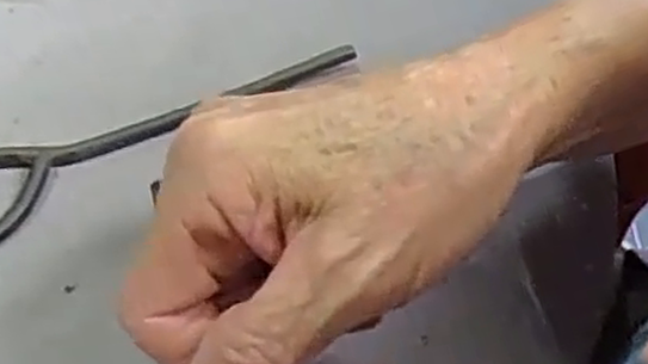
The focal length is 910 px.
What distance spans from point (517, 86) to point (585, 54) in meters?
0.02

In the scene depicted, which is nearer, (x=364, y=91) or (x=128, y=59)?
(x=364, y=91)

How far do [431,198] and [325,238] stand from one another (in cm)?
2.6

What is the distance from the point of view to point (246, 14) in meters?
0.40

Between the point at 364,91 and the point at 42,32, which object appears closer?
the point at 364,91

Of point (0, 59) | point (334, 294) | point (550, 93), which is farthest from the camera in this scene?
point (0, 59)

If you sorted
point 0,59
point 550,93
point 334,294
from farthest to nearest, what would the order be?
point 0,59
point 550,93
point 334,294

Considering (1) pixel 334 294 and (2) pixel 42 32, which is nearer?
(1) pixel 334 294

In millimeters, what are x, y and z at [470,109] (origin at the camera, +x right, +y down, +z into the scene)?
(36, -18, 219)

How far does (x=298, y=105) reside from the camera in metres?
0.22

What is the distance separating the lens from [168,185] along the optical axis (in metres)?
0.22

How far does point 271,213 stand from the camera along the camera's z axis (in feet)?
0.71

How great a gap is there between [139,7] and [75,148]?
91 millimetres

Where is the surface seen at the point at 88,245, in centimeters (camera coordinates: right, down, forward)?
(-7.9, 2.2, 31.5)

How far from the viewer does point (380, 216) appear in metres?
0.21

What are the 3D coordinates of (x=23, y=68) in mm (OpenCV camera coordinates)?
(-122, -46, 385)

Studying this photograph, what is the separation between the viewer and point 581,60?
0.778 feet

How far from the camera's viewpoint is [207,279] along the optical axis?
0.23 meters

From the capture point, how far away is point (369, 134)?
21.6cm

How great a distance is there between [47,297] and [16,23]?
0.494ft

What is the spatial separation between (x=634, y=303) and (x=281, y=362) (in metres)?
0.23

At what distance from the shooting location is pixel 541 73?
0.23 metres

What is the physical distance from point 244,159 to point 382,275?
0.04m
